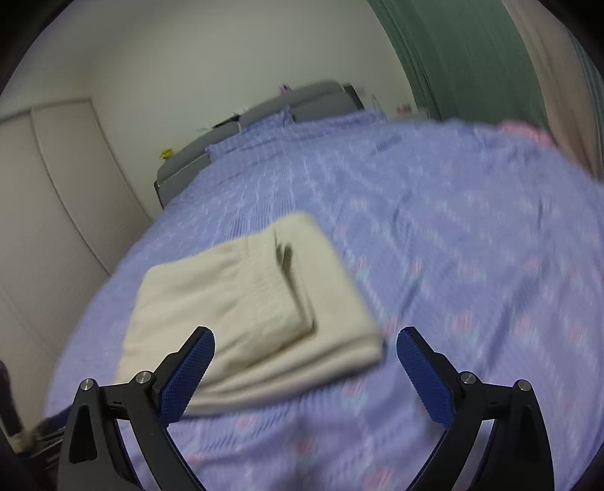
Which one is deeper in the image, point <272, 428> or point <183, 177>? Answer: point <183, 177>
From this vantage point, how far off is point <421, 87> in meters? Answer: 1.38
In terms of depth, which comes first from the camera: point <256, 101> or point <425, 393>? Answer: point <425, 393>
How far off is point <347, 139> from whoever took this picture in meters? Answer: 0.82
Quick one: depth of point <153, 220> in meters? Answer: 2.18
